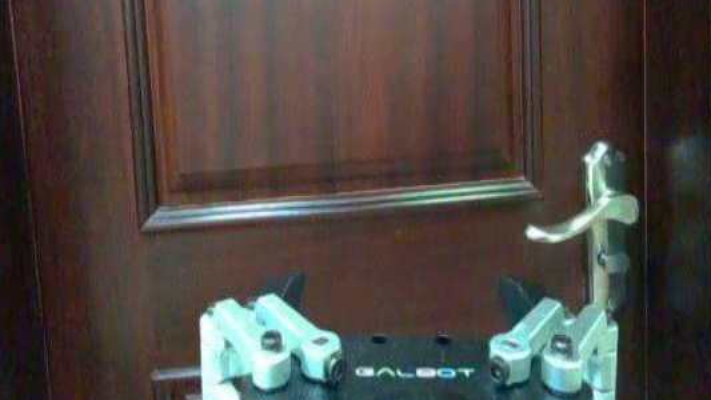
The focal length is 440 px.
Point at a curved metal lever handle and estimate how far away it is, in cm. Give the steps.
Pixel: (615, 207)
Opposite edges: (526, 232), (637, 204)
Size in pixels = sqrt((637 - 526)^2 + (232 - 204)^2) = 114 px
Actual size: about 11.4 cm
Distance from the camera = focal length * actual size / size in pixels = 440 * 11.4 / 114 = 44.0 cm
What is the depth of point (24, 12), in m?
0.451
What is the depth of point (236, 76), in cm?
46.7
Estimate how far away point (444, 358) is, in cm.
13.9
